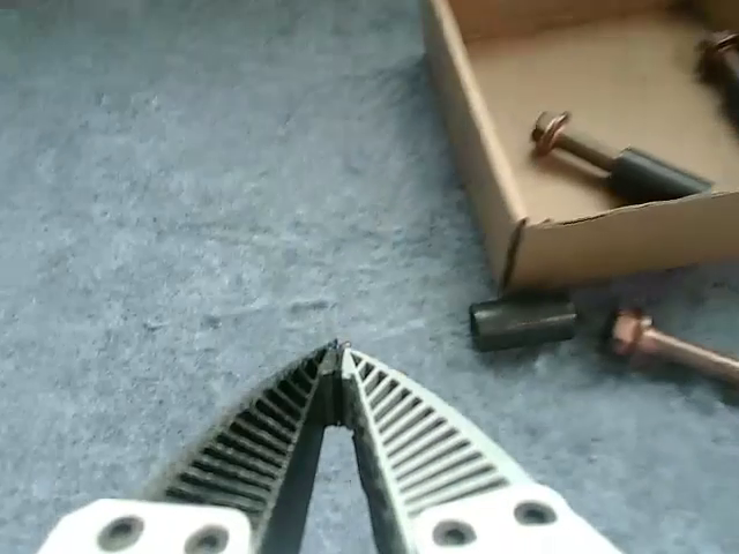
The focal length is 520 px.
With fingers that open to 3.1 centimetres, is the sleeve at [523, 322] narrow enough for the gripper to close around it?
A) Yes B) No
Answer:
A) Yes
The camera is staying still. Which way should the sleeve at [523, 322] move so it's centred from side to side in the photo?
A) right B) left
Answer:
B) left
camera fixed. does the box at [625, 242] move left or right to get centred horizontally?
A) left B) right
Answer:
A) left
